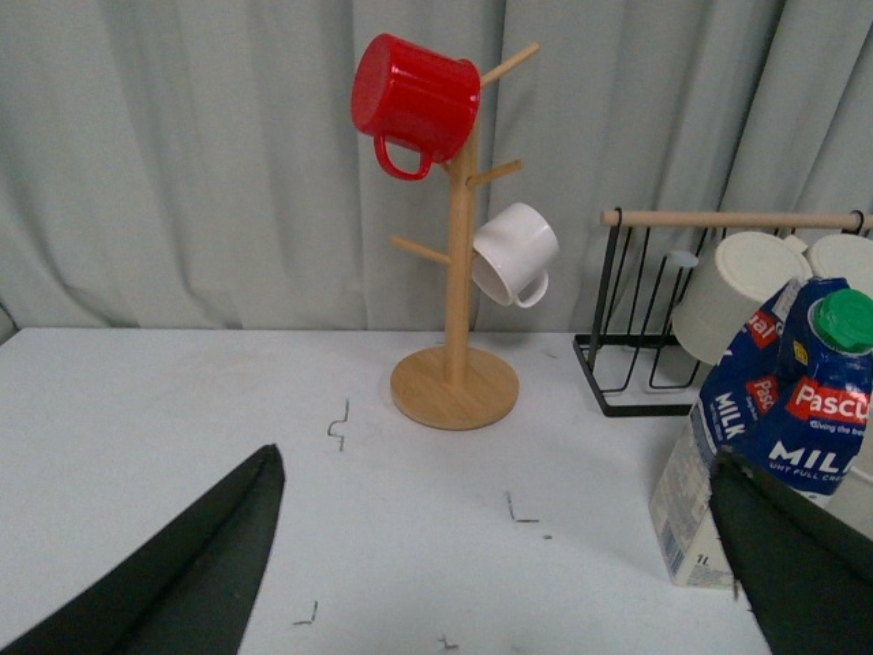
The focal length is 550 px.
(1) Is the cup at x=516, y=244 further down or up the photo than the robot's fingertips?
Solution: Up
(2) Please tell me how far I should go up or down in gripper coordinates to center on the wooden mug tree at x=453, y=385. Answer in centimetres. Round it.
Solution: Down: 23 centimetres
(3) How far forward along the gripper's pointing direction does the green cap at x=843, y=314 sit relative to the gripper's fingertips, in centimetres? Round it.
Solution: 15 centimetres
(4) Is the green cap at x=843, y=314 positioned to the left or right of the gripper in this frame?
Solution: Right
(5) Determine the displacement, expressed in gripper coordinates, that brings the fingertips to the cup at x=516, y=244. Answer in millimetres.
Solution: Right: 60 millimetres, down: 97 millimetres and forward: 366 millimetres
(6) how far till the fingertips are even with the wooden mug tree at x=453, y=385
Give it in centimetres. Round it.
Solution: 35 centimetres
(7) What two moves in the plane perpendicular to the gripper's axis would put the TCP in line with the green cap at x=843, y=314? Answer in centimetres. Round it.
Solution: Right: 18 centimetres and down: 5 centimetres
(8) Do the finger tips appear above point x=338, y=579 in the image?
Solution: Yes
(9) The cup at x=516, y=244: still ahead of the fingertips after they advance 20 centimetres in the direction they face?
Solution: Yes
